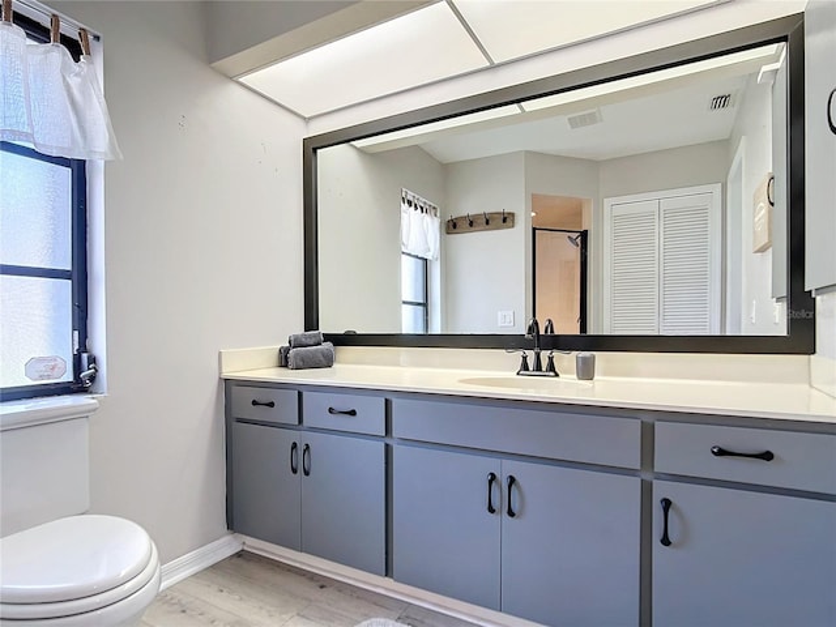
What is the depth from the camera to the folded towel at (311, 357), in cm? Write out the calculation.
Opposite edges: (287, 356), (334, 354)
Actual size across the line of sight ≈ 24.1 cm
Size in pixels = √((334 − 287)² + (356 − 354)²) = 47 px
Focal length ≈ 440 px
Depth = focal length × actual size ÷ size in pixels = 440 × 24.1 ÷ 47 = 225.6 cm
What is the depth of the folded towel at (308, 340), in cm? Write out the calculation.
Opposite edges: (288, 341), (324, 338)
Actual size across the line of sight ≈ 18.8 cm
Size in pixels = √((324 − 288)² + (341 − 338)²) = 36 px
Depth = focal length × actual size ÷ size in pixels = 440 × 18.8 ÷ 36 = 229.8 cm
